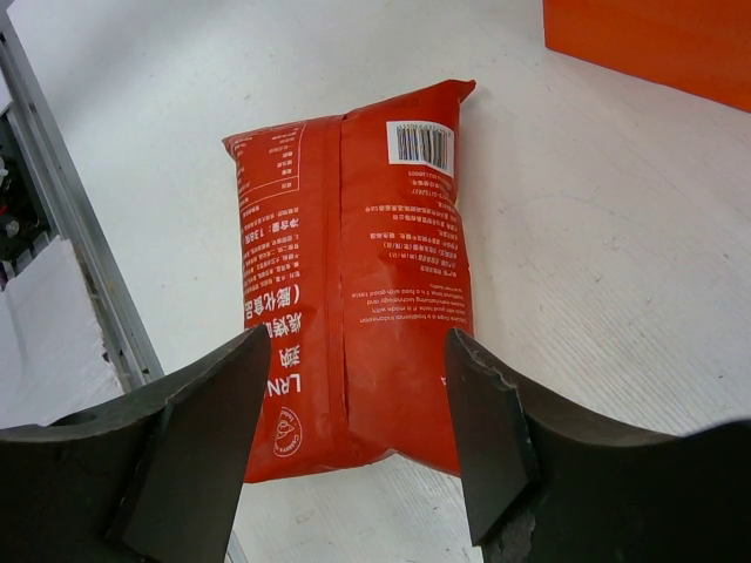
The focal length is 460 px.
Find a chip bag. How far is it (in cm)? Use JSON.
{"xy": [356, 269], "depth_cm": 24.7}
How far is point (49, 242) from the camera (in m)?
0.497
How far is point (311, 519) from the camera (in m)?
0.320
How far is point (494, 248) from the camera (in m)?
0.313
